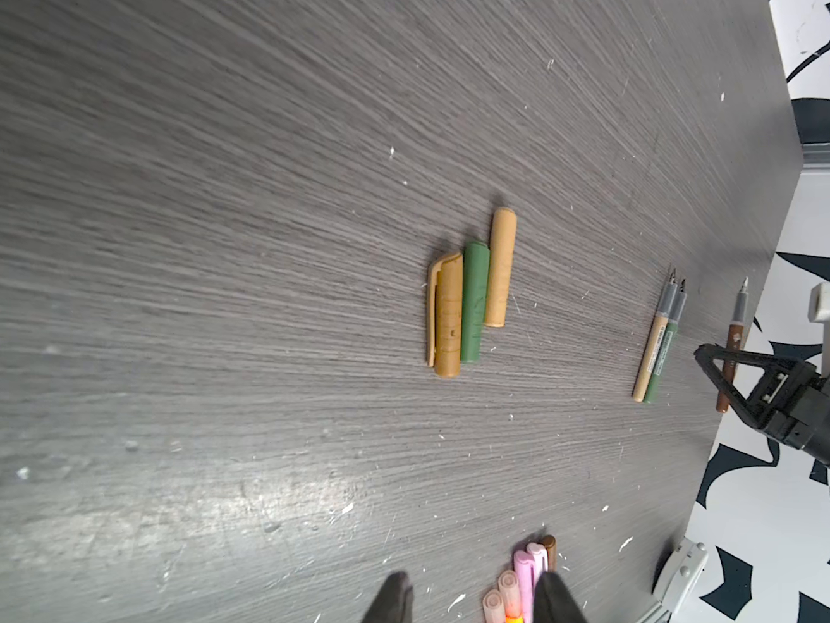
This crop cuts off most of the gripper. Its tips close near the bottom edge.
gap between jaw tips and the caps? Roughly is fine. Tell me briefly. About 6 inches.
